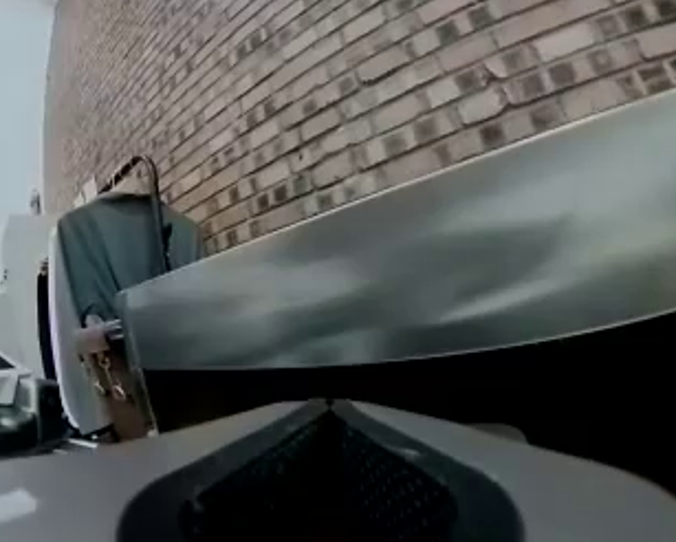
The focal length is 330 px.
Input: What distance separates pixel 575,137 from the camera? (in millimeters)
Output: Somewhere near 105 millimeters.
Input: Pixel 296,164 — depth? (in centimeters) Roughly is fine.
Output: Looks like 81 centimeters.
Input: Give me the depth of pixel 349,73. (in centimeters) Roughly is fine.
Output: I'd say 70 centimeters.
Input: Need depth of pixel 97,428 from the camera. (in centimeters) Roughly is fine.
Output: 59 centimeters, roughly.
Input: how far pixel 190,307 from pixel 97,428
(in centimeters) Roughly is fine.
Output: Close to 61 centimeters.
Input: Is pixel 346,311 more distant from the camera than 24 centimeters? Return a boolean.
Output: false
